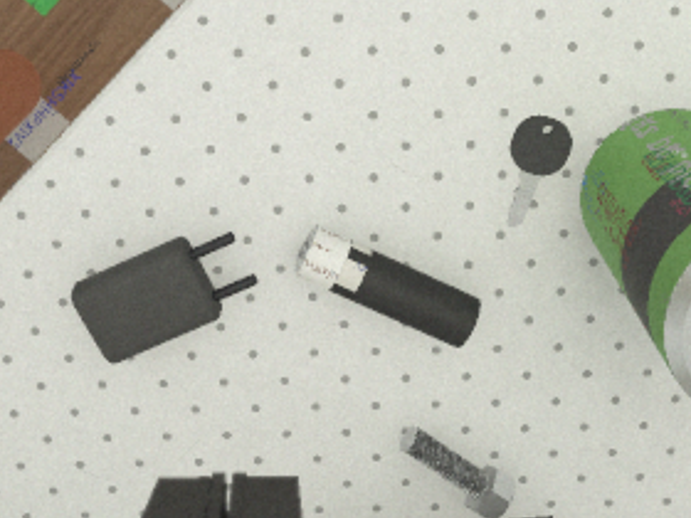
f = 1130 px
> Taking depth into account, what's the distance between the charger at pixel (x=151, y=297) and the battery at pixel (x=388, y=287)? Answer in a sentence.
The Euclidean distance from the charger at pixel (x=151, y=297) to the battery at pixel (x=388, y=287) measures 8.9 centimeters.
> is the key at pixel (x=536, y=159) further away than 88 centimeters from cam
Nope.
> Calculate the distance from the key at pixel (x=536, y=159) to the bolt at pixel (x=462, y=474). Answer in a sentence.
The segment joining the key at pixel (x=536, y=159) and the bolt at pixel (x=462, y=474) has a length of 13.3 centimeters.
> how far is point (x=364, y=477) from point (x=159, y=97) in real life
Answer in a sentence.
Measured point to point, point (x=159, y=97) and point (x=364, y=477) are 18.0 centimeters apart.
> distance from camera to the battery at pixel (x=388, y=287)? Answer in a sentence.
The camera is separated from the battery at pixel (x=388, y=287) by 42.1 centimeters.
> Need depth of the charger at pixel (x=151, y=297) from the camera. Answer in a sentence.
Seen from the camera, the charger at pixel (x=151, y=297) lies at a depth of 42.5 centimeters.
